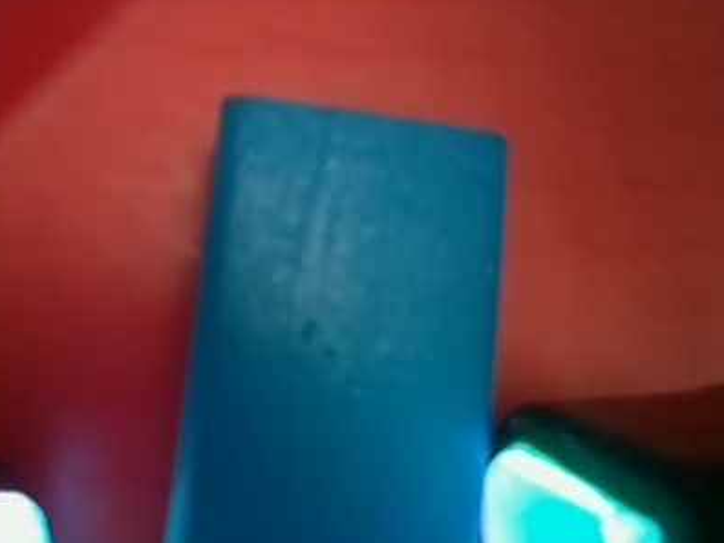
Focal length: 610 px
distance from camera to the blue block at (x=339, y=437): 2.4 in
the spot at pixel (x=101, y=306) z distance from camera: 2.8 in
the spot at pixel (x=31, y=244) range from camera: 2.7 in
